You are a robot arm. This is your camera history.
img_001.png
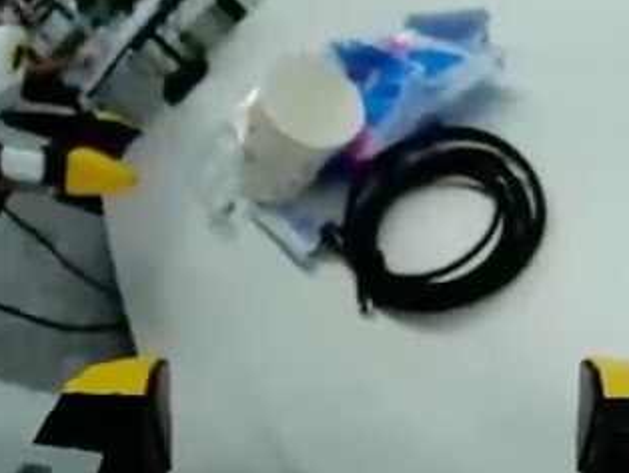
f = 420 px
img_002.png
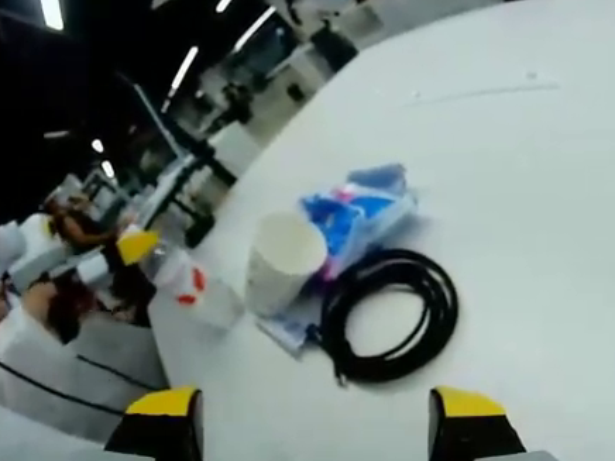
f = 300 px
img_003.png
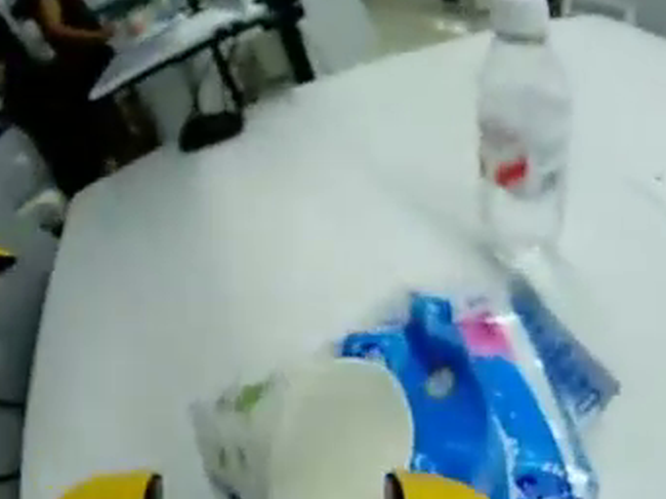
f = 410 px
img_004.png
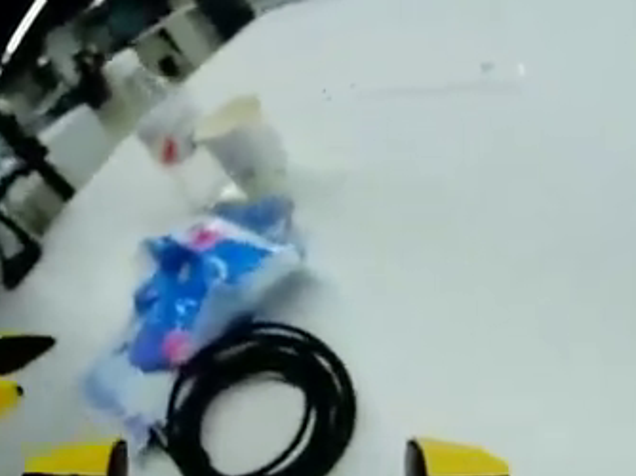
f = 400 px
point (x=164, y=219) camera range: 43 cm
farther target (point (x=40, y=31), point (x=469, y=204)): Point (x=40, y=31)
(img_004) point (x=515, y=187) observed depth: 25 cm
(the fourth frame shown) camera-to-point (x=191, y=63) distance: 419 cm
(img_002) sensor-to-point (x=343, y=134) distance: 54 cm
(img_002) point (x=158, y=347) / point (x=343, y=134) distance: 53 cm
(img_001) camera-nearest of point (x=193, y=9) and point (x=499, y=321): Point (x=499, y=321)
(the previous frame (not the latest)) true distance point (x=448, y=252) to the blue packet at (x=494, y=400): 14 cm
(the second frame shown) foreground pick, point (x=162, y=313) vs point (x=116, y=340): Point (x=116, y=340)
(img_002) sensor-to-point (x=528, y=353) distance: 13 cm
